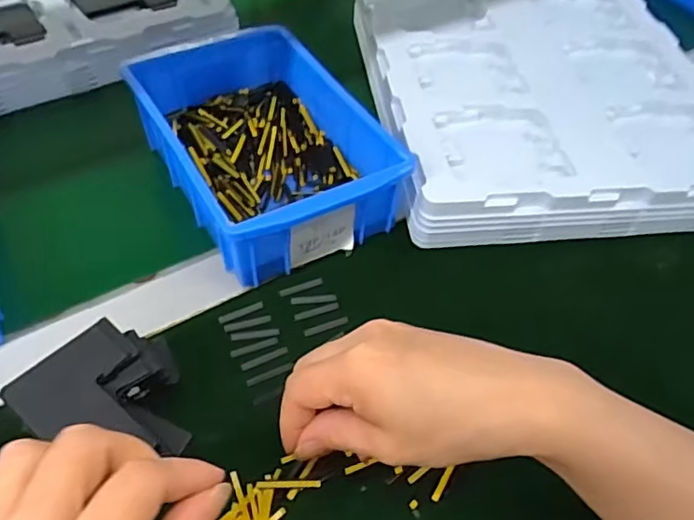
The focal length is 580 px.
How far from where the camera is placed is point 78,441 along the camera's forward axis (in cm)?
21.0

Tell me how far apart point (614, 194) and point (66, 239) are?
45.4 centimetres

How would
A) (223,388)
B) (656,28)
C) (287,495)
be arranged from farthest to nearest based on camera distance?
(656,28) > (223,388) > (287,495)

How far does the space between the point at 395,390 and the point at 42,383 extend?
0.169m

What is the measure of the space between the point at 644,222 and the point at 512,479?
0.796 ft

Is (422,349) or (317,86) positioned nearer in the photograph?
(422,349)

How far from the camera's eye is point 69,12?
0.543 metres

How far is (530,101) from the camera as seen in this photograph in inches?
19.09

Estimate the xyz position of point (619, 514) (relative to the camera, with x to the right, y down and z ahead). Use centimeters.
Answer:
(12.6, 11.8, 25.6)

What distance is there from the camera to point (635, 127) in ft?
1.574

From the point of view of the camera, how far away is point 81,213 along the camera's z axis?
1.736ft

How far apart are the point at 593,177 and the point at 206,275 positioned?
283 millimetres

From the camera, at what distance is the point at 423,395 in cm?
23.8

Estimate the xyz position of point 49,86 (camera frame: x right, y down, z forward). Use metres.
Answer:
(-0.251, -0.145, 0.509)

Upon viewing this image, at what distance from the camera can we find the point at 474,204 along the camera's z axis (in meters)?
0.399

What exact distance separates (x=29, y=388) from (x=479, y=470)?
23.1 cm

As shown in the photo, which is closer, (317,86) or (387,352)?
(387,352)

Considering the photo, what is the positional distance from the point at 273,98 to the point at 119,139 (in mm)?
157

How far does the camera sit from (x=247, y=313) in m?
0.374

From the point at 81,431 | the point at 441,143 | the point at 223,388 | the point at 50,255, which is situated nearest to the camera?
the point at 81,431

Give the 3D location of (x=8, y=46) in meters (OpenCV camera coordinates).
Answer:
(-0.285, -0.179, 0.512)

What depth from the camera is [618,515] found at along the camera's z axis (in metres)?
0.256

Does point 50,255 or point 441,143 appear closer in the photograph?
point 441,143
